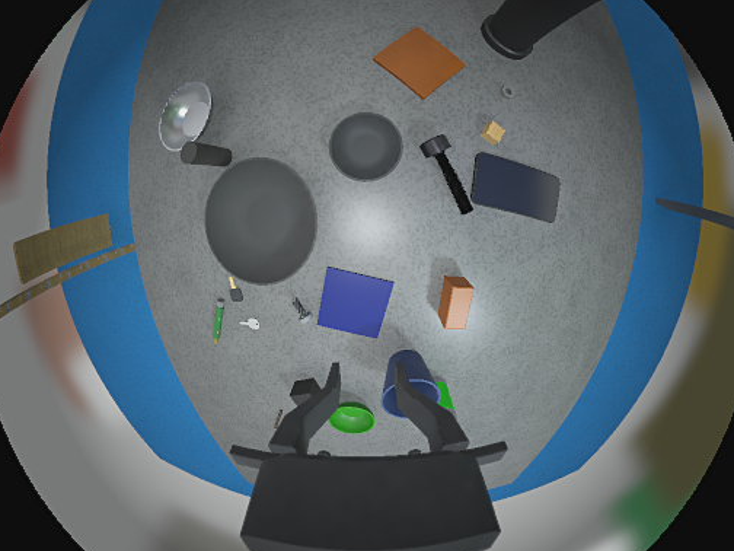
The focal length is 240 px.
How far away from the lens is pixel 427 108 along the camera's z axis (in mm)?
274

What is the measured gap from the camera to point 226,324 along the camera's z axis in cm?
39.8

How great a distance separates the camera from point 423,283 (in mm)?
358

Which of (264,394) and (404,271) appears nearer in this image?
(404,271)

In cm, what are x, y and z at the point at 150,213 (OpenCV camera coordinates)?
(-41.8, -12.1, 33.0)

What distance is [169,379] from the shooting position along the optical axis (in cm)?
169.8

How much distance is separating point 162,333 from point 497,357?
28.77 inches

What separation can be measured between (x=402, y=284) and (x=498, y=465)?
77.0 cm

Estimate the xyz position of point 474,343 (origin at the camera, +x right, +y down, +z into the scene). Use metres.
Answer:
(0.189, 0.119, 0.391)

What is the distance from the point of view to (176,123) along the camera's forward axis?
26.7 cm

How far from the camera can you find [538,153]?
11.07 inches

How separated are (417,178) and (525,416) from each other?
0.62 meters

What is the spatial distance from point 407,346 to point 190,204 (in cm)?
44.3

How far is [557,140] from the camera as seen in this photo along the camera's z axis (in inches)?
10.59

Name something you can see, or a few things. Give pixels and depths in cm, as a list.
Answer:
- cup (414, 373): 32.4 cm
- tile (354, 302): 36.7 cm
- key (235, 292): 37.2 cm
- bowl (261, 220): 33.0 cm
- block (455, 302): 31.6 cm
- bolt (302, 311): 36.3 cm

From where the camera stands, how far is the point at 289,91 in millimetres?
269

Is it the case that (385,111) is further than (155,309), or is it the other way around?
(155,309)

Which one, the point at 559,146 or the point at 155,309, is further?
the point at 155,309
